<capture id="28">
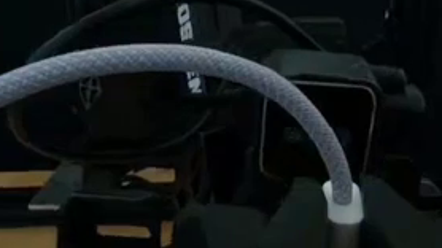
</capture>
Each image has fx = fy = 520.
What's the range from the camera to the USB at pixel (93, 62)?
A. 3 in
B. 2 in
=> A
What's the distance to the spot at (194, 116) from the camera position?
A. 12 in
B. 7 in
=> A
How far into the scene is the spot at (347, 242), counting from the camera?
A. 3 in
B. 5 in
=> A
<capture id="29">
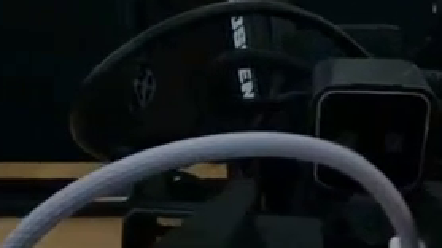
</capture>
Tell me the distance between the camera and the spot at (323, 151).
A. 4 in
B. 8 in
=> A
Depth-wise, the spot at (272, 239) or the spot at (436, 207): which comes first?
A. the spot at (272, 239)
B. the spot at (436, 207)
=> B
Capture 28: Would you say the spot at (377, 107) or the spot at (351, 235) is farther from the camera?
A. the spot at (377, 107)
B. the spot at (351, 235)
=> A
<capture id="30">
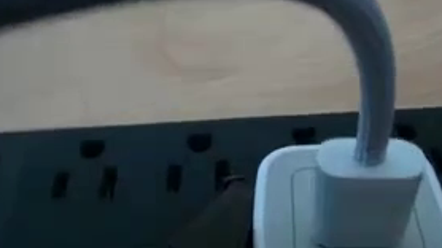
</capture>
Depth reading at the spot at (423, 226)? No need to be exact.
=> 3 in
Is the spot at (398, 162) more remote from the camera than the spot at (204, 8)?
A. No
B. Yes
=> A
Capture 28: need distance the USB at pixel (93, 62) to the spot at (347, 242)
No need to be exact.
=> 2 in
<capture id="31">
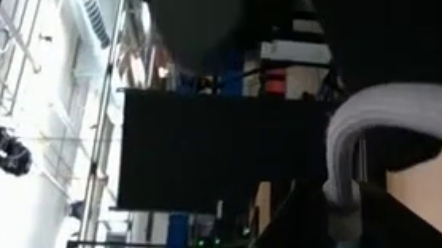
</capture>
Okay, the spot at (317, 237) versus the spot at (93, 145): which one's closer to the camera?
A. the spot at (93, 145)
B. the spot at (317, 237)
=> B
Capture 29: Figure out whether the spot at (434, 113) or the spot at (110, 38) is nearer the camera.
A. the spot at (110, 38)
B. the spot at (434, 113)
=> B
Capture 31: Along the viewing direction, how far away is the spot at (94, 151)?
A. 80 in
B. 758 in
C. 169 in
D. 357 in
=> C
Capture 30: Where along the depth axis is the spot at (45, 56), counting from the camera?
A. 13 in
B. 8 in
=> B
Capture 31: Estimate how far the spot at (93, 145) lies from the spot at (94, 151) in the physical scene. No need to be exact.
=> 2 in
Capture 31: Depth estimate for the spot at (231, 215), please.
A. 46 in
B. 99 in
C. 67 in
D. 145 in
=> B
